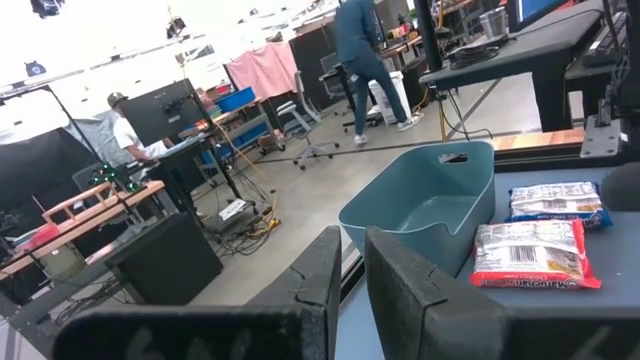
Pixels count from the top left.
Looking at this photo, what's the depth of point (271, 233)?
290 centimetres.
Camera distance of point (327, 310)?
6 centimetres.
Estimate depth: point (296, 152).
499 centimetres.
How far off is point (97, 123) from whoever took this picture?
386 centimetres.
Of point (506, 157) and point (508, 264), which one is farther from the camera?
Point (506, 157).
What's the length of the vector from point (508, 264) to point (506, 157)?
36 centimetres.
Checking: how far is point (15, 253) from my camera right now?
236 centimetres.
